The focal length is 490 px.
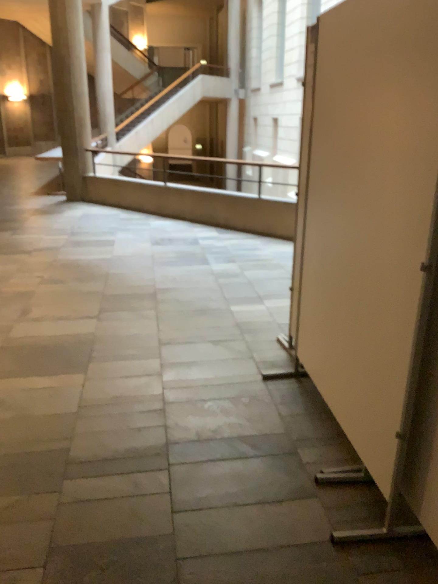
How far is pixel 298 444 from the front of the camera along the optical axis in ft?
7.71

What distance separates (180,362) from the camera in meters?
3.12

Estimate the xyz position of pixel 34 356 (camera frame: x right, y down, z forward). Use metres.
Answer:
(-1.21, 0.43, 3.20)

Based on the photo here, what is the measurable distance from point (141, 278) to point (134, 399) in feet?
6.95

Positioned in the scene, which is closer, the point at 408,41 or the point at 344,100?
the point at 408,41

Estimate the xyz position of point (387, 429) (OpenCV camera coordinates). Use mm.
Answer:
(605, 500, 1771)

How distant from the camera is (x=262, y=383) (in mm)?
2887

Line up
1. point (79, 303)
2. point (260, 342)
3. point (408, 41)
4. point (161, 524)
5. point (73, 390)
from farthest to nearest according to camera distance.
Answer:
point (79, 303)
point (260, 342)
point (73, 390)
point (161, 524)
point (408, 41)

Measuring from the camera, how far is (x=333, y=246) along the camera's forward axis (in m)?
2.24

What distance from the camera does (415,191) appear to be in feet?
4.99

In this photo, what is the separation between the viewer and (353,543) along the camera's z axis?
1807 mm

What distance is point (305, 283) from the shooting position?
8.87ft

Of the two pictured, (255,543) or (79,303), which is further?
(79,303)

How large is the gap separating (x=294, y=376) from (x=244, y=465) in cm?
85

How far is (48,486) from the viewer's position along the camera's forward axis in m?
2.08

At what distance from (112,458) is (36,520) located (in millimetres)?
423

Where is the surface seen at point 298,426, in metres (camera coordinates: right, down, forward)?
(0.40, 0.69, 2.49)

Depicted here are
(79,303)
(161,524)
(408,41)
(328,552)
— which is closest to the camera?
(408,41)

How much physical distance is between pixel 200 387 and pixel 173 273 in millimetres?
2163

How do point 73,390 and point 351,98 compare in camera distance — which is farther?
point 73,390

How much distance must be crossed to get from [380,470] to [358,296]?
665 mm

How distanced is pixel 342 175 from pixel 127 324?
212 centimetres

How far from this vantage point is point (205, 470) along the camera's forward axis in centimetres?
218
